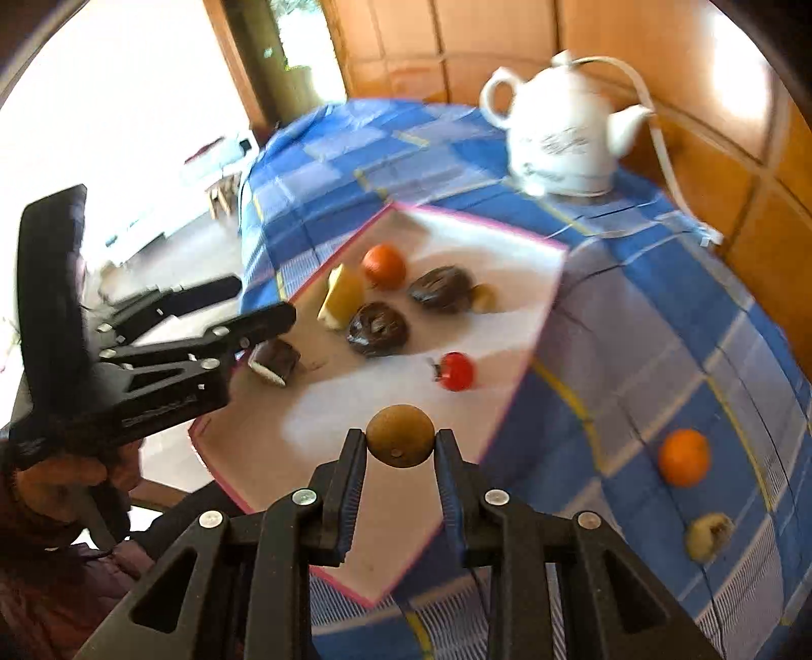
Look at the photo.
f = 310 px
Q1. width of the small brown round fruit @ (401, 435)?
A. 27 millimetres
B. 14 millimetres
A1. A

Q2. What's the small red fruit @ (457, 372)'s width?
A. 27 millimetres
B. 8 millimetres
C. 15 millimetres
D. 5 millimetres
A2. A

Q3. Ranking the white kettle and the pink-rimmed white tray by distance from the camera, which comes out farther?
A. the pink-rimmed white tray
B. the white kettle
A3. B

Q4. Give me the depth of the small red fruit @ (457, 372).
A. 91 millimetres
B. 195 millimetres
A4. B

